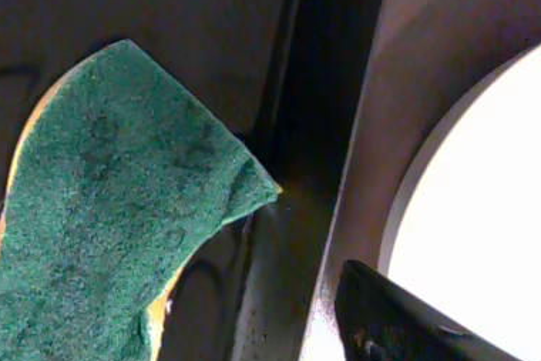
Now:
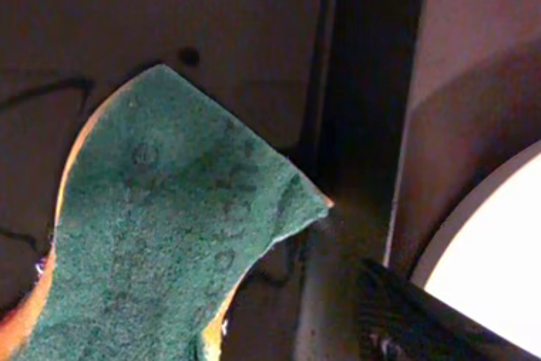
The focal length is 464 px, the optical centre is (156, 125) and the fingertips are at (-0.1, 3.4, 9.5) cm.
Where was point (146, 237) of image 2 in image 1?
[99, 211]
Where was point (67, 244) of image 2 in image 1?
[18, 214]
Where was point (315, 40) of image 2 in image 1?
[276, 36]
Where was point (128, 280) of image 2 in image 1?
[78, 253]
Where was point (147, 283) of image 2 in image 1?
[96, 257]
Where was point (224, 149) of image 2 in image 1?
[182, 128]
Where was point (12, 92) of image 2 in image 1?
out of view
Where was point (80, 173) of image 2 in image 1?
[36, 142]
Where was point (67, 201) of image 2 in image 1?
[21, 169]
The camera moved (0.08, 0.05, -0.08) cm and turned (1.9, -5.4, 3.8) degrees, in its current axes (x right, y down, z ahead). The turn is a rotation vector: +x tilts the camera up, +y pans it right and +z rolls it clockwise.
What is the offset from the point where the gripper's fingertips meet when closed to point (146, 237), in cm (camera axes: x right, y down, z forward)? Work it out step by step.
Match in image 1: (99, 211)
Lens distortion: small
With the camera's turn undone = (99, 211) rotated by (-1.9, 5.4, -3.8) degrees = (149, 229)
Disparity in y = 229 - 237 = -8 px, too small to triangulate
Depth ≈ 13.2 cm
Right of the camera = (x - centre x) × depth / focal length = (146 - 156) × 13.2 / 464 = -0.3 cm
Down from the camera = (y - centre y) × depth / focal length = (237 - 125) × 13.2 / 464 = 3.2 cm
From the fingertips = (right, down, depth) - fingertips = (-0.3, 3.2, 13.2) - (-0.1, 3.4, 9.5) = (-0.2, -0.2, 3.7) cm
Between the fingers? no
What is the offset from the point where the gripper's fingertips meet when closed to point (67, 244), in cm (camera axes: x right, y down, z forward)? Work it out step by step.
Match in image 1: (18, 214)
Lens distortion: small
With the camera's turn undone = (18, 214) rotated by (-1.9, 5.4, -3.8) degrees = (70, 235)
Disparity in y = 235 - 244 = -9 px, too small to triangulate
Depth ≈ 13.1 cm
Right of the camera = (x - centre x) × depth / focal length = (67 - 156) × 13.1 / 464 = -2.5 cm
Down from the camera = (y - centre y) × depth / focal length = (244 - 125) × 13.1 / 464 = 3.4 cm
From the fingertips = (right, down, depth) - fingertips = (-2.5, 3.4, 13.1) - (-0.1, 3.4, 9.5) = (-2.4, 0.0, 3.6) cm
Between the fingers? no
